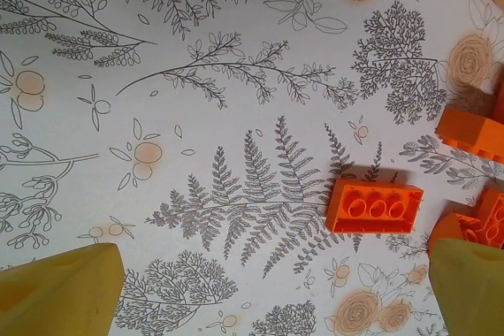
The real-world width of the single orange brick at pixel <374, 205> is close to 0.033 m.
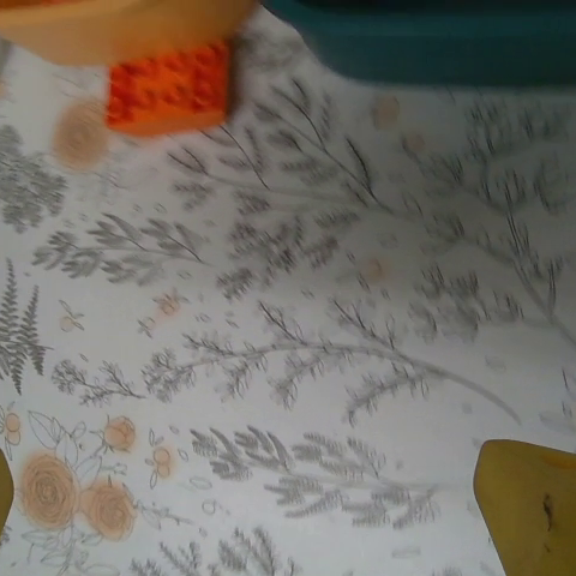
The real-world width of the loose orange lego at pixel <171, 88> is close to 0.035 m.
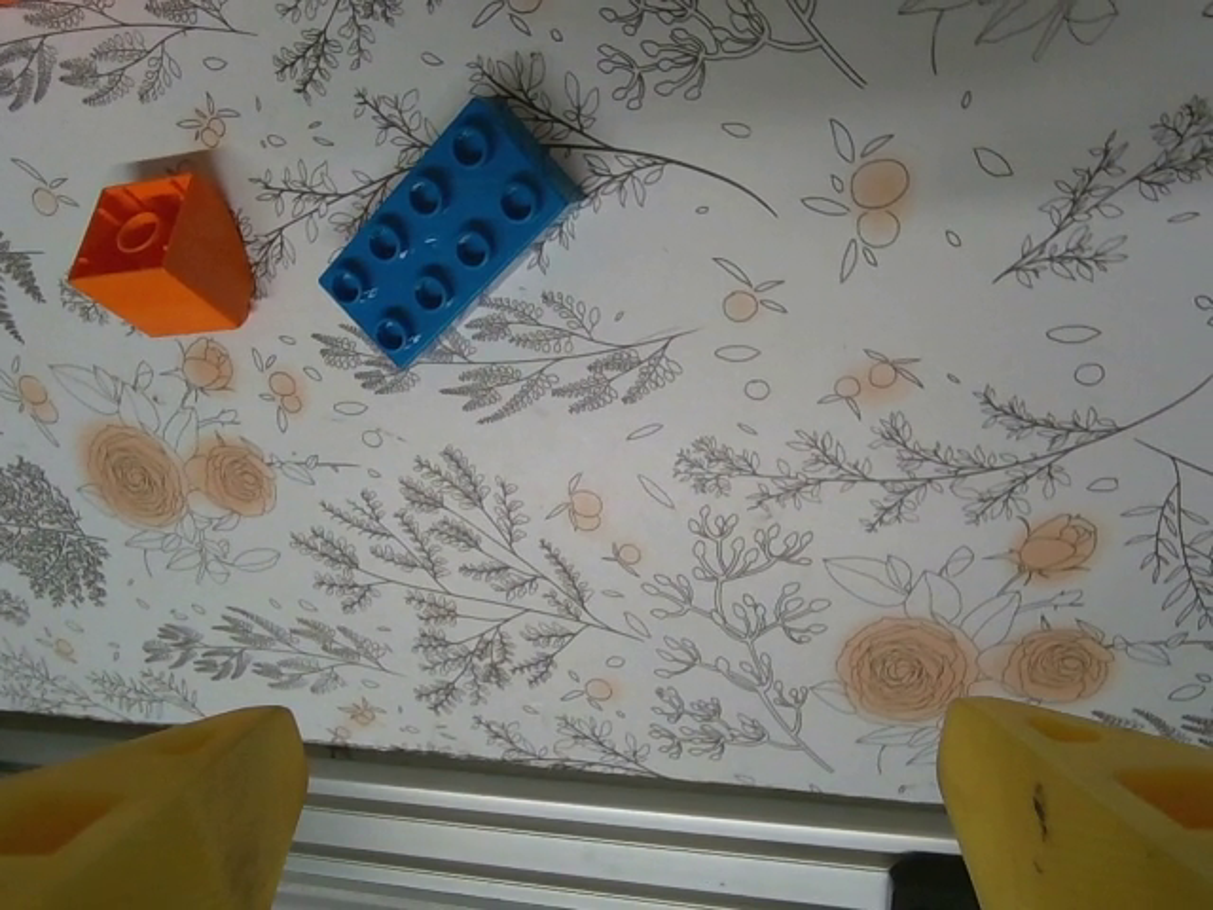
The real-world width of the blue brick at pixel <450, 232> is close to 0.031 m.
